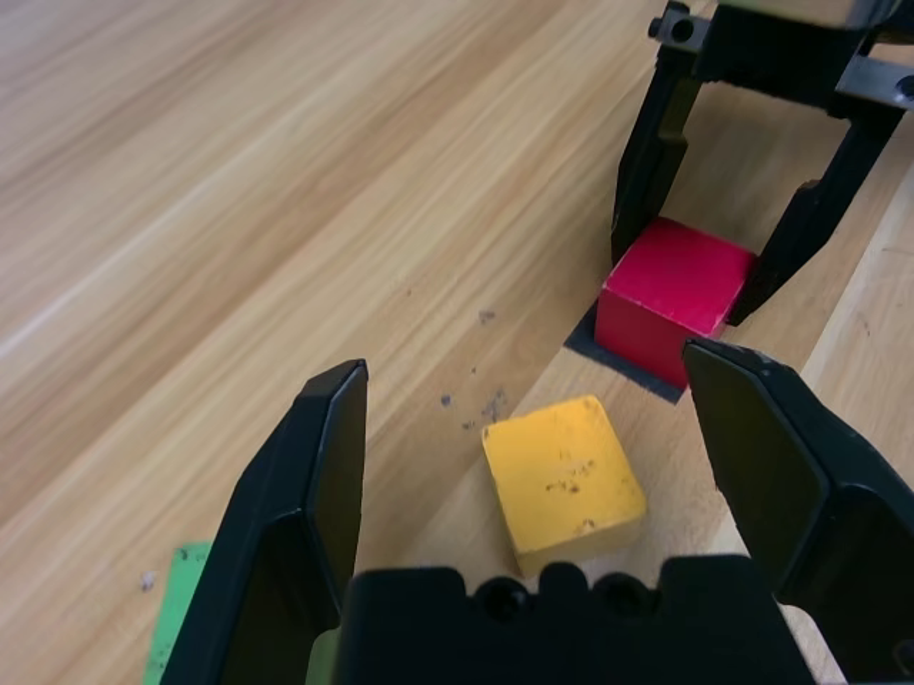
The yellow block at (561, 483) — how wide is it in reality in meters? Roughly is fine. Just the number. 0.04
